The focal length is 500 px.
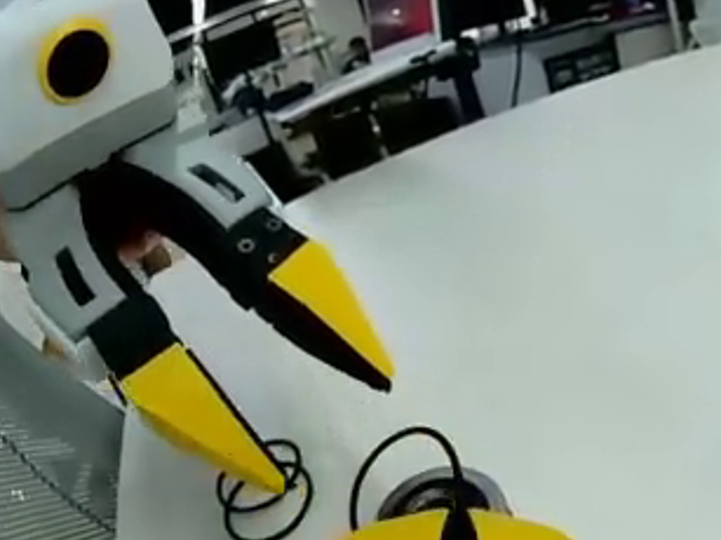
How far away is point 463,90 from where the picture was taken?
0.776 metres

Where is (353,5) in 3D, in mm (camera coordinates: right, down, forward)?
(-186, -2893, 4942)

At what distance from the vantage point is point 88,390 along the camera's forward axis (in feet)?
1.004

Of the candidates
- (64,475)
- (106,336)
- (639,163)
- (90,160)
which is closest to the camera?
(106,336)

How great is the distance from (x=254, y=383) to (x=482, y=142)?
41.3 centimetres

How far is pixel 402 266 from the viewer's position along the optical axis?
33.3 cm

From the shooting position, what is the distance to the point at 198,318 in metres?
0.389

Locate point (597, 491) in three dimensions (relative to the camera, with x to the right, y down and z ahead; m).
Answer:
(0.073, 0.072, 0.134)

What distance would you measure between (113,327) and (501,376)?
151mm

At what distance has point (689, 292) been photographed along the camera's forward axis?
195 mm

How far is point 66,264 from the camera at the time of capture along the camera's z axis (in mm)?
137

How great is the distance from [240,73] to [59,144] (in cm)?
359.7

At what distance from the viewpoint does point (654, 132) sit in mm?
405

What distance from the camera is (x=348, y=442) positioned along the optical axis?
20.1cm

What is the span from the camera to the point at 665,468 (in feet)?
0.421

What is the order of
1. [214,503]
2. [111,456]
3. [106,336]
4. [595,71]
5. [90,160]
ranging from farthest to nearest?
[595,71], [111,456], [214,503], [90,160], [106,336]

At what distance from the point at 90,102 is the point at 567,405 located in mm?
200

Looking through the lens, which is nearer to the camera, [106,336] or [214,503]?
[106,336]

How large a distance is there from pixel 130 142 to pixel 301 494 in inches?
5.85

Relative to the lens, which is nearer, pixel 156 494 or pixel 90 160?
pixel 90 160

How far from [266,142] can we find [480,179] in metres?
3.430

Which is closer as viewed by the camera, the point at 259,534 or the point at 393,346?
the point at 259,534

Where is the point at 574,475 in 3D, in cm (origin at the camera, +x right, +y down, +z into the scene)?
(6.8, 6.9, 14.3)
